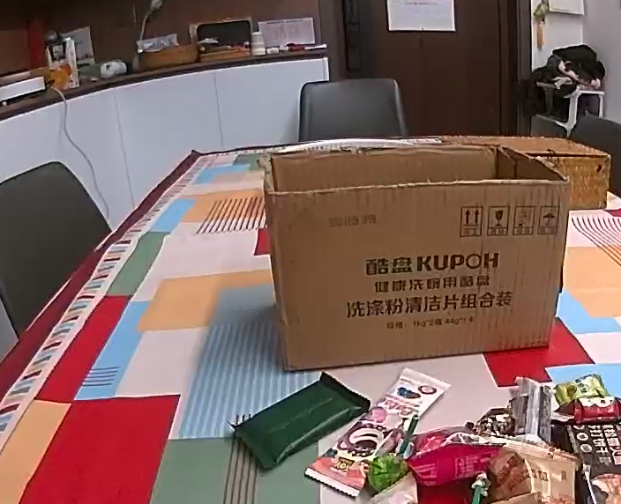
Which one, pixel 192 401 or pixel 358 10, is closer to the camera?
pixel 192 401

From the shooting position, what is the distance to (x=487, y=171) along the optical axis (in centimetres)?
51.7

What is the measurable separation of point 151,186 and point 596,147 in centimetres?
178.8

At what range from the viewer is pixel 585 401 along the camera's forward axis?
0.330m

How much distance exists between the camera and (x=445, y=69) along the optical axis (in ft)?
8.501

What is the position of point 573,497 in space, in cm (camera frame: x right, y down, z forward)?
(15.6, 13.8, 26.7)

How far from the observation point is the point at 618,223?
2.393ft

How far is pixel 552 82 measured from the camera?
88.02 inches

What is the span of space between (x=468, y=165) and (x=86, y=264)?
51.4cm

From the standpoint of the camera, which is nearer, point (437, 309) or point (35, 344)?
point (437, 309)

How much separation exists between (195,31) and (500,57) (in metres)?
1.485

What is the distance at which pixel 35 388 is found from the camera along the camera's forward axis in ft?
1.426

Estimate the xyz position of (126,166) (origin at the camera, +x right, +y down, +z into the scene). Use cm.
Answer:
(-78.2, -38.9, 223.5)

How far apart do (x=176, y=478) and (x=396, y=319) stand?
0.202 meters

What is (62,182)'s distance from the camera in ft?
3.591

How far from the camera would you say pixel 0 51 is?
190.4cm

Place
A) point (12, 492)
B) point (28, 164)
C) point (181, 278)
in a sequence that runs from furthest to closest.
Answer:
1. point (28, 164)
2. point (181, 278)
3. point (12, 492)

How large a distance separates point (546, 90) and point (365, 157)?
2.177 meters

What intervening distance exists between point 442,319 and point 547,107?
2.306 metres

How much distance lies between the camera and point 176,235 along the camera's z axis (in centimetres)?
78.2

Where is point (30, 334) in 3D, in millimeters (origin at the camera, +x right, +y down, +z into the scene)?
(-309, 78, 537)

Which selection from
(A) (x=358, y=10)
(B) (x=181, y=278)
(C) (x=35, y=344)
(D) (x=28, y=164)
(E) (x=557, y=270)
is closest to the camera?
(E) (x=557, y=270)

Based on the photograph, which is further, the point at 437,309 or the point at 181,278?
the point at 181,278
